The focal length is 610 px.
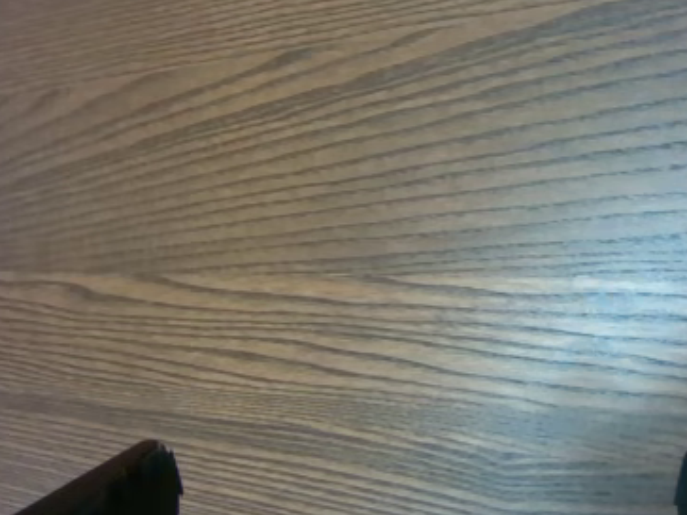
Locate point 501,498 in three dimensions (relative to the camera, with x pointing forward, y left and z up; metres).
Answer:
(0.244, -0.065, -0.099)

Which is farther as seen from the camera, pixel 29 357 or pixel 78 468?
pixel 29 357

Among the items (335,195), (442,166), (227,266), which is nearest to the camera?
(442,166)

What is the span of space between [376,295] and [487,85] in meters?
0.11

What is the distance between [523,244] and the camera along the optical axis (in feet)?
0.83

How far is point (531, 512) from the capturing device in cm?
23.8

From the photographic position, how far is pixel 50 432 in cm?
37.7

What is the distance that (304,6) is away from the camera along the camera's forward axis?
329 mm

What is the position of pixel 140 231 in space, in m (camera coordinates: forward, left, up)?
(0.365, 0.113, 0.015)

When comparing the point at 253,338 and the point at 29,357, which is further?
the point at 29,357

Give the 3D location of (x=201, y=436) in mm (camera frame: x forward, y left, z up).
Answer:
(324, 71, -91)

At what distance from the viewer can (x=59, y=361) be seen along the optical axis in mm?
381

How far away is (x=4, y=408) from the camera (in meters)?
0.40

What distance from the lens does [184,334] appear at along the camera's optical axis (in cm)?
33.9

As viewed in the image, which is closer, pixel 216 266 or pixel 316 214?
pixel 316 214

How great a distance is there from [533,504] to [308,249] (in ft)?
0.51

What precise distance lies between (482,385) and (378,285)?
0.07 meters

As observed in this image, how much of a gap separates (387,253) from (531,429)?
0.329 ft

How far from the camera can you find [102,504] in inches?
3.09

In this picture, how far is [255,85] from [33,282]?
0.19 metres

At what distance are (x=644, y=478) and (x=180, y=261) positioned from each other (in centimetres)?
25.1

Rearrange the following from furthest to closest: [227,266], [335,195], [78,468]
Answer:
[78,468] → [227,266] → [335,195]

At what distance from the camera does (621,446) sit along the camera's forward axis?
22.4 cm
